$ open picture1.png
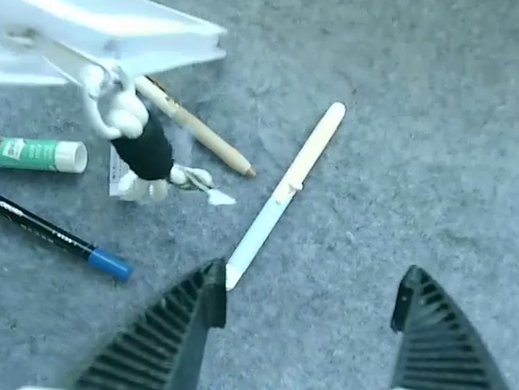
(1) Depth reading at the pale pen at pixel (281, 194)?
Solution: ~26.1cm
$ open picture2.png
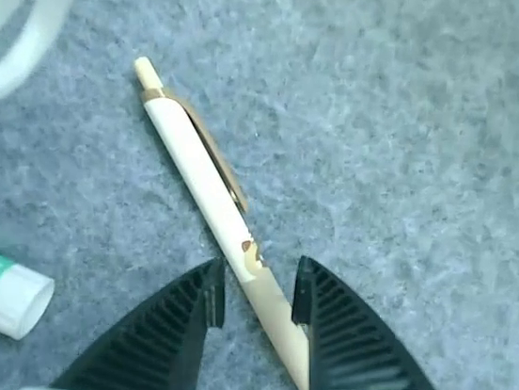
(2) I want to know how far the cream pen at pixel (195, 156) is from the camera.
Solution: ~13.3cm
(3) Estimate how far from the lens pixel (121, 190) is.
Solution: ~14.1cm
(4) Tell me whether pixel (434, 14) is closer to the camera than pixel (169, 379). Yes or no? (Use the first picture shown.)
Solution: no
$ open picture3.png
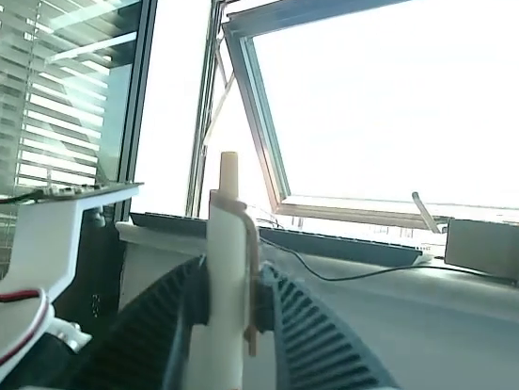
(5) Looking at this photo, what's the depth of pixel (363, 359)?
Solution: ~8.9cm
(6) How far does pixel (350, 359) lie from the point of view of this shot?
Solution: ~8.8cm
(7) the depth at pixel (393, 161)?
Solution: ~76.4cm
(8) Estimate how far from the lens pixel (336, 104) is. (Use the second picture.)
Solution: ~14.4cm
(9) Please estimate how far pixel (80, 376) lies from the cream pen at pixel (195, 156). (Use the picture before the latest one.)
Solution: ~7.2cm
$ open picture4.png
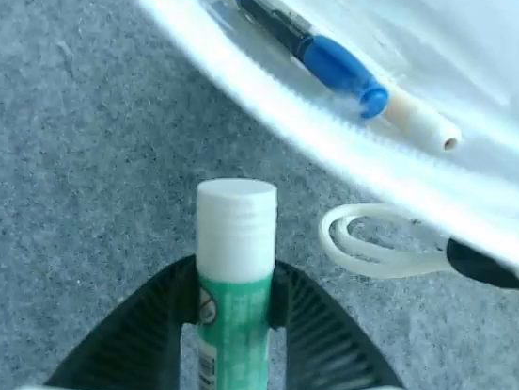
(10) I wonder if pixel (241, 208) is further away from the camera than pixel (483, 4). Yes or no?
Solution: no
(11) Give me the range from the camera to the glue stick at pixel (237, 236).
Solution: ~10.2cm
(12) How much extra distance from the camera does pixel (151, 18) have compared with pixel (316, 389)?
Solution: ~16.7cm
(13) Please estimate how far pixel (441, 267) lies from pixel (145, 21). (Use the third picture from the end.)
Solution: ~13.0cm
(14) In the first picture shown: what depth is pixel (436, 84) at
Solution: ~29.1cm
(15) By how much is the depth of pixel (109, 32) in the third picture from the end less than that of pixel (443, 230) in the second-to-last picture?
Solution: 59.9cm
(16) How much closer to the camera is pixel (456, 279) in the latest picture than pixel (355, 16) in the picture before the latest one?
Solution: 45.6cm
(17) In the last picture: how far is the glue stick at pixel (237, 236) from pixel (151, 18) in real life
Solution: ~19.1cm
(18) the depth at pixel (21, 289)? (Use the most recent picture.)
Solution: ~21.3cm
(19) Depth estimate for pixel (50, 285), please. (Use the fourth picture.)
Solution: ~21.5cm
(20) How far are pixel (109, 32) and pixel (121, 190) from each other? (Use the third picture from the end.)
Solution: ~5.2cm
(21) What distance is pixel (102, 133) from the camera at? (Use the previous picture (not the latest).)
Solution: ~67.5cm
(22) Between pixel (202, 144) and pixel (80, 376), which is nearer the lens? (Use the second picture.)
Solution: pixel (80, 376)
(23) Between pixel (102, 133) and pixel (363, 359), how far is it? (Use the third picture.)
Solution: ~66.0cm
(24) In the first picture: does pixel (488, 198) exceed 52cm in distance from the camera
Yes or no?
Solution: no
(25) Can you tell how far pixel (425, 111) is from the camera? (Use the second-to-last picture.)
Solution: ~70.4cm
